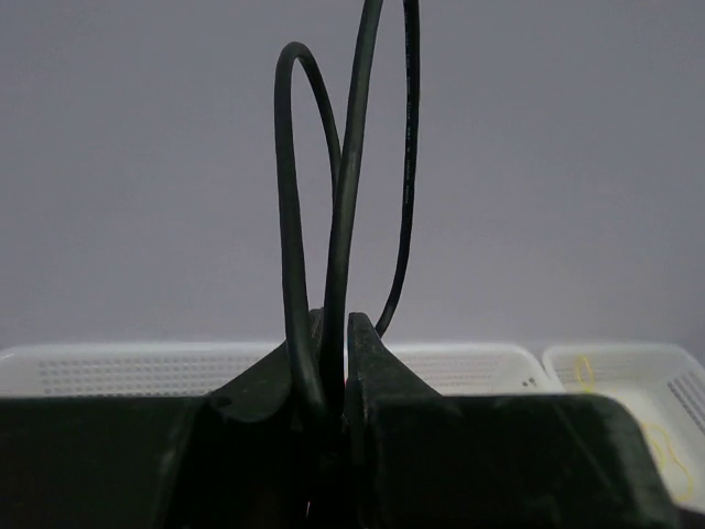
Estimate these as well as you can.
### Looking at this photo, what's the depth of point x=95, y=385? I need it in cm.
Around 49.6 centimetres.

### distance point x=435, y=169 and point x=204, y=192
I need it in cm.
Around 20.3 centimetres.

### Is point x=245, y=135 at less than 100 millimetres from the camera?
No.

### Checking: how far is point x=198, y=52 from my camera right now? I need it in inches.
Around 10.9 inches.

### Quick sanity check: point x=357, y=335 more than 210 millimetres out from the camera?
No.

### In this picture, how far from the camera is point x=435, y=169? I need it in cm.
Around 39.0 centimetres.

